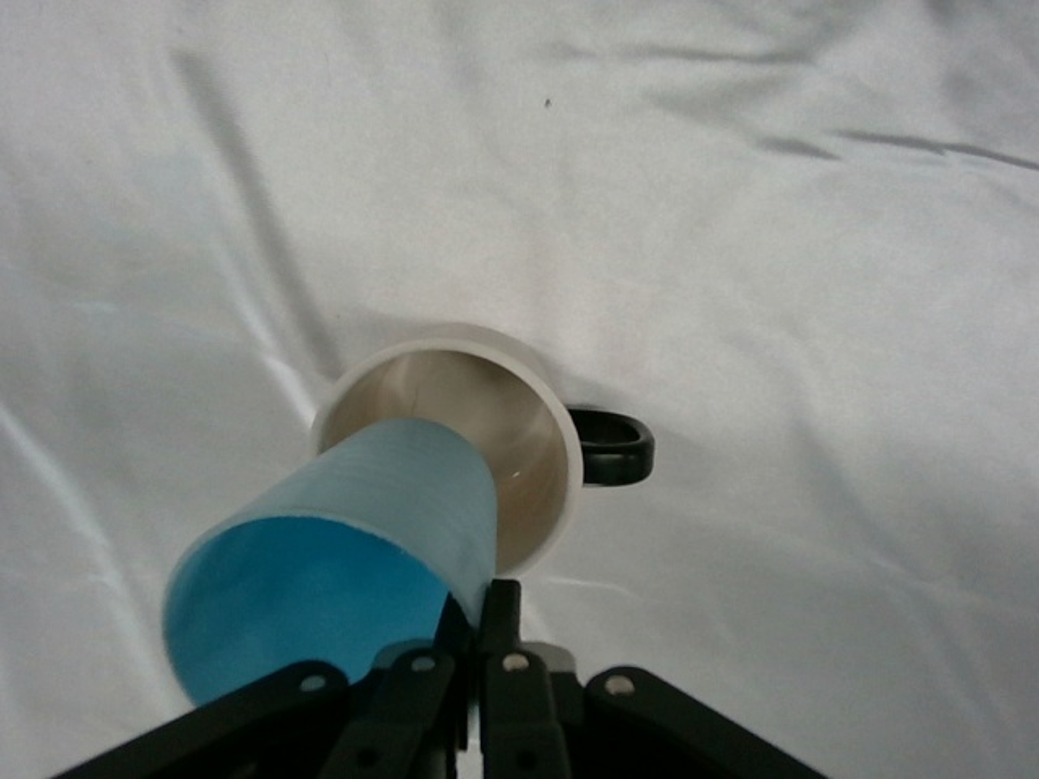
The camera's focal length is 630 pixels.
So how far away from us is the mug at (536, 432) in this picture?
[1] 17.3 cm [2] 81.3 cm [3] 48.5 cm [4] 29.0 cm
4
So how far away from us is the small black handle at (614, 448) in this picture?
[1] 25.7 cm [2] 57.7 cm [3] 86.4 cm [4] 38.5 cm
1
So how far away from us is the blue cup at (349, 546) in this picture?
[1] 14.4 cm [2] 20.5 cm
2
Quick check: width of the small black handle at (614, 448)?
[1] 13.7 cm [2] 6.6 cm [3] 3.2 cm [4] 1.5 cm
3
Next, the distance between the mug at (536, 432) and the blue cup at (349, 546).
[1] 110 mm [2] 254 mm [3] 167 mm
1
